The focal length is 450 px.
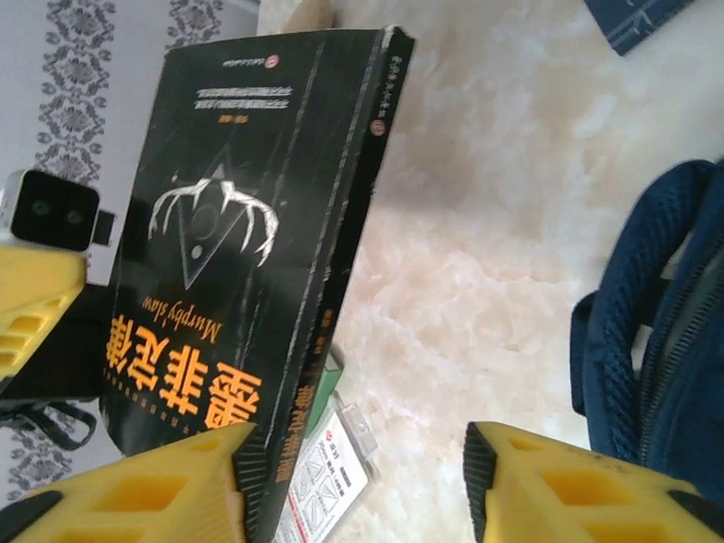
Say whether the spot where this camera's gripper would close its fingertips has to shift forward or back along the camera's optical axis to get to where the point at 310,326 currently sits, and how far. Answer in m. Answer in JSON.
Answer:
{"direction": "forward", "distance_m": 0.070}

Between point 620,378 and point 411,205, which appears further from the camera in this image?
point 411,205

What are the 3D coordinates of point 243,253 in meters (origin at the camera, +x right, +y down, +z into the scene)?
(-0.049, -0.009, 0.184)

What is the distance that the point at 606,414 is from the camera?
0.165 meters

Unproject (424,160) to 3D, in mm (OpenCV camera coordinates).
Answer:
(47, -88, 337)

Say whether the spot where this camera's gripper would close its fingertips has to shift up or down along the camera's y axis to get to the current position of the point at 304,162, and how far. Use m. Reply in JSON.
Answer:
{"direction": "up", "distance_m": 0.079}

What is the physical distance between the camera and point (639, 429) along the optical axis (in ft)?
0.527

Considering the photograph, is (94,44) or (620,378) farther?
(94,44)

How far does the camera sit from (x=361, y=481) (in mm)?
364

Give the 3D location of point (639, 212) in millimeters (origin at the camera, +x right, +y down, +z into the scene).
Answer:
(104, -24, 165)

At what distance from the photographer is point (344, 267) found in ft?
0.544

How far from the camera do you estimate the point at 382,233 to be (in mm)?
371

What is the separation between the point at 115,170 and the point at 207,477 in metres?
0.637

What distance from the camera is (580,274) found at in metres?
0.236

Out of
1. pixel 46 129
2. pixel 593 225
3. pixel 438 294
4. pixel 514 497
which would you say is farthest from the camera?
pixel 46 129

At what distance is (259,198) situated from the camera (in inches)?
7.17

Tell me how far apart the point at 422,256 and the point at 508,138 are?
0.331 ft

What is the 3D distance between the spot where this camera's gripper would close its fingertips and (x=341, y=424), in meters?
0.315

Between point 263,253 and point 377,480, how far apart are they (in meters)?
0.254

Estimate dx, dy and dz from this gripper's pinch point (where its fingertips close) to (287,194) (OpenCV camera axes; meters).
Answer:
(-0.030, -0.067, 0.080)

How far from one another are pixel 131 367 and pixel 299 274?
11.7cm

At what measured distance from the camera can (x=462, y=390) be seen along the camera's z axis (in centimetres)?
29.5

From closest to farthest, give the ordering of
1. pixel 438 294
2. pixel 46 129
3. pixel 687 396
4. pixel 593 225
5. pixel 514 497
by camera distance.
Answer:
pixel 514 497
pixel 687 396
pixel 593 225
pixel 438 294
pixel 46 129

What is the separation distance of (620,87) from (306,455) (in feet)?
1.283

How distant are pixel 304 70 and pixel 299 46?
0.014 m

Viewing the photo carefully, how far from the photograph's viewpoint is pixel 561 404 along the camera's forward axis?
0.789 ft

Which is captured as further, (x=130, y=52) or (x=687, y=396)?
(x=130, y=52)
